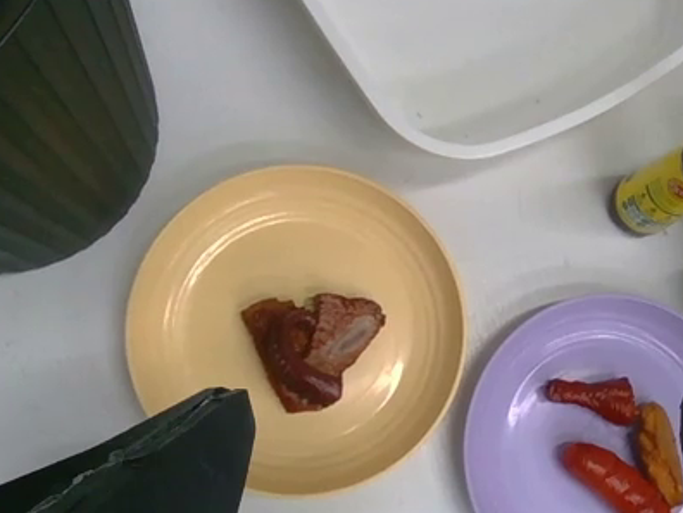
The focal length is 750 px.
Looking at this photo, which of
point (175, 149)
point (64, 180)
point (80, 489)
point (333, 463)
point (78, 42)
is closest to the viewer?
point (80, 489)

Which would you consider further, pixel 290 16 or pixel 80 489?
pixel 290 16

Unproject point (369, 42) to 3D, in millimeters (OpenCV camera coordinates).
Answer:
(21, -142, 517)

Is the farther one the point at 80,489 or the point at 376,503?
the point at 376,503

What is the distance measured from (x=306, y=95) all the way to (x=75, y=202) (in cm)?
17.4

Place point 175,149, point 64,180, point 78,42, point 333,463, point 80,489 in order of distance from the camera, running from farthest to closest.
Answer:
point 175,149 > point 333,463 > point 64,180 > point 78,42 > point 80,489

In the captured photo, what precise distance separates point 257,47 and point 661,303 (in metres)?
0.31

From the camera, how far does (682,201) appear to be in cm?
42.5

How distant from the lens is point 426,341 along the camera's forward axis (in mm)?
476

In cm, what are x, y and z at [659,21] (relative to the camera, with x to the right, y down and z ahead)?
(22.7, -16.9, 51.8)

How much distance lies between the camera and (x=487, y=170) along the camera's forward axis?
50.7cm

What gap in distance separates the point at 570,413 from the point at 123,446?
1.340 feet

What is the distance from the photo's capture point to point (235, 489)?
146 mm

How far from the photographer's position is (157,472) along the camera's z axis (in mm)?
110

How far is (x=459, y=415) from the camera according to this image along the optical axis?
18.69 inches

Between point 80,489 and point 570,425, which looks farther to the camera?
point 570,425

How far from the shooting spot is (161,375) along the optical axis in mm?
457

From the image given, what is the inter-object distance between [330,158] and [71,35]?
0.23m

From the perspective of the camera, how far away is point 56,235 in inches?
16.73

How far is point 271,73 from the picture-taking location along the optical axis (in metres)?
0.51

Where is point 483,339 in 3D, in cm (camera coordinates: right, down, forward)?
(9.4, 5.5, 48.5)

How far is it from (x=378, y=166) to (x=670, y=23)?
0.23 m

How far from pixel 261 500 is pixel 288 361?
96mm
